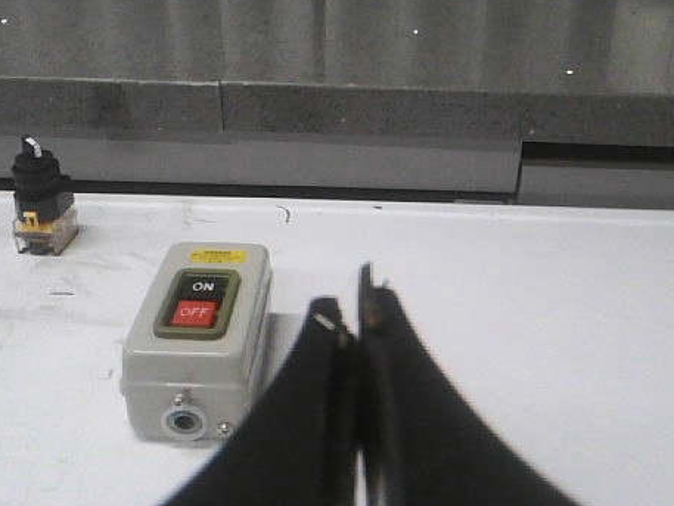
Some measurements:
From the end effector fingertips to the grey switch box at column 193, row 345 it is 22.4 centimeters.
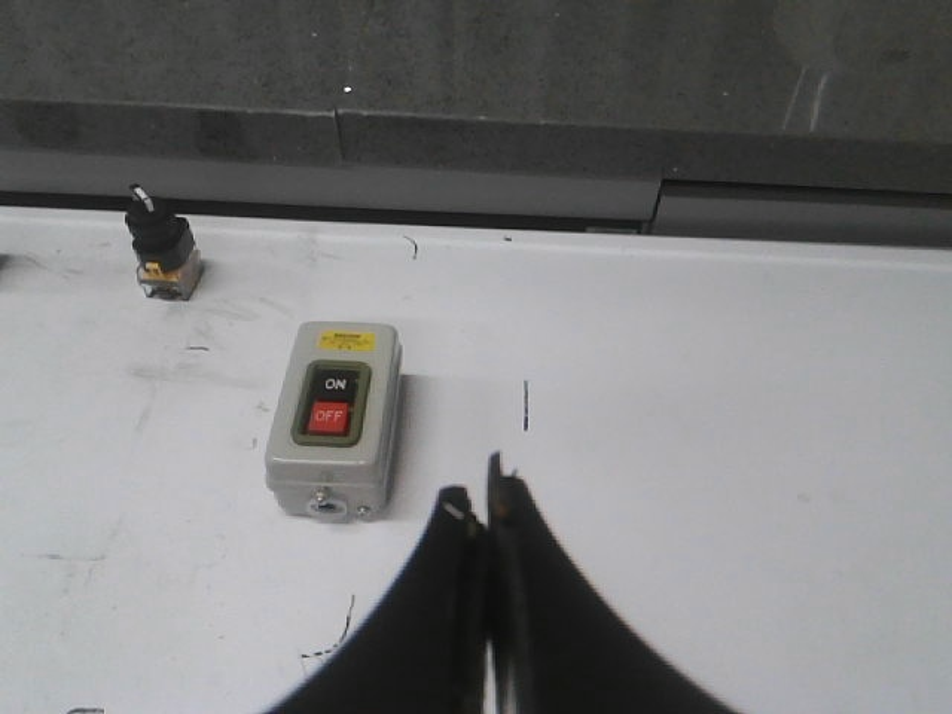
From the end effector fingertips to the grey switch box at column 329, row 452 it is 24.2 centimeters.
